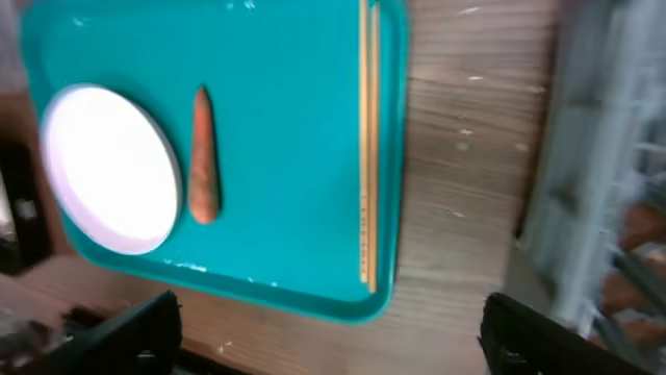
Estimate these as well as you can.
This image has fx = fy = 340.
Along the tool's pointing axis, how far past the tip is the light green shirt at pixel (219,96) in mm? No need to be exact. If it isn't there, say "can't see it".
can't see it
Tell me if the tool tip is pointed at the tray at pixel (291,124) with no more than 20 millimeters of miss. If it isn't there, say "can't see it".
no
